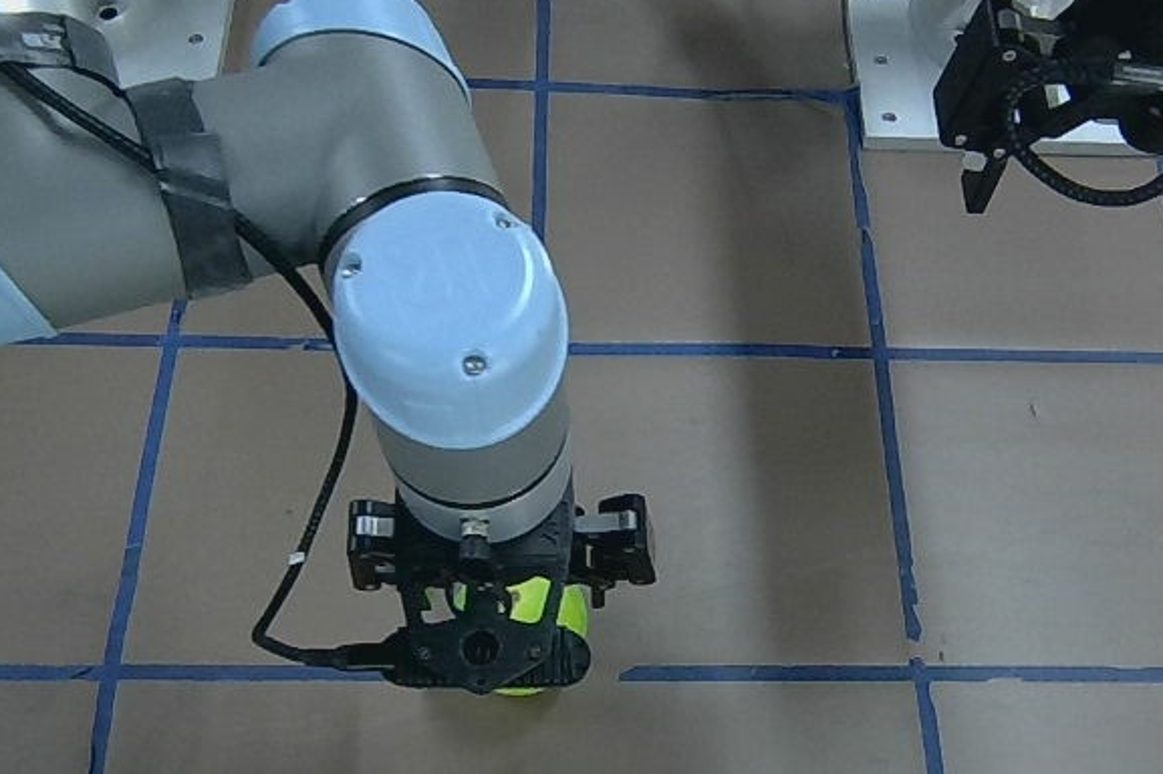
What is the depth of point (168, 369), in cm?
94.8
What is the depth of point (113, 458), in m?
0.912
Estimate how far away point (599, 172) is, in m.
1.048
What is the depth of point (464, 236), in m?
0.468
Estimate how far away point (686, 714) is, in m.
0.844
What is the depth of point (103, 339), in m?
0.952
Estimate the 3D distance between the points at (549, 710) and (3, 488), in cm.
38.5
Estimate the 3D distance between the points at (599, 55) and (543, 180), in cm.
13.8
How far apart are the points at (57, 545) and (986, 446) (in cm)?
60.6
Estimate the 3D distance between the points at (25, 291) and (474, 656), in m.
0.221
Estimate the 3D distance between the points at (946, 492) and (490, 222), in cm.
53.4
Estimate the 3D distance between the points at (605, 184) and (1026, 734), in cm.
49.4
